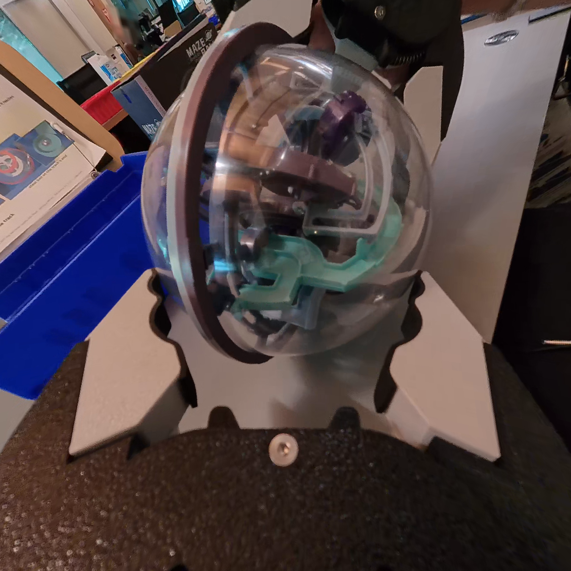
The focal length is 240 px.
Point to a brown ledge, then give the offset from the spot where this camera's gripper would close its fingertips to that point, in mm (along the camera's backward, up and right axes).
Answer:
(312, 173), offset (74, 23, 9)

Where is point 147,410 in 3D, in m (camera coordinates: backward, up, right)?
(-0.060, -0.032, -0.035)

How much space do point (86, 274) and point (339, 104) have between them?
0.847 ft

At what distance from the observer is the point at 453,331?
0.279ft

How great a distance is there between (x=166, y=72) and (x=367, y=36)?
0.398 metres

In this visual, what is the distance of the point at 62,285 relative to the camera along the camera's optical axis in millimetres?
215

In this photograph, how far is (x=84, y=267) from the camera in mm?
224

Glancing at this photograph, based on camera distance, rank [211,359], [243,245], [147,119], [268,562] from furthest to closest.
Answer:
[147,119], [211,359], [243,245], [268,562]

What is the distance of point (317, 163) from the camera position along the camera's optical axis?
0.263ft

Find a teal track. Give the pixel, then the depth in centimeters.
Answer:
(309, 271), 8.6 centimeters

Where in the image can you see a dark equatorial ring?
(197, 185)

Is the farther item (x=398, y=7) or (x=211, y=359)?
(x=211, y=359)

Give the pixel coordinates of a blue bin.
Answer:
(68, 256)

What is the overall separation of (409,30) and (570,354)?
24.9 centimetres

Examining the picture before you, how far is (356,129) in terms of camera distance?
86 millimetres

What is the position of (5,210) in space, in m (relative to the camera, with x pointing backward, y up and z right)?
(-0.333, 0.104, -0.390)

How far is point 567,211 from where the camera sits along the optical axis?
0.246m

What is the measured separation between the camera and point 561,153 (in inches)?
17.15

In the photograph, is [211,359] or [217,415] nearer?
[217,415]

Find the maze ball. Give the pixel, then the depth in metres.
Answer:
(309, 197), 0.083 metres

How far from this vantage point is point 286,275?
0.281 ft

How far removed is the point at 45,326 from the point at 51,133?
335mm
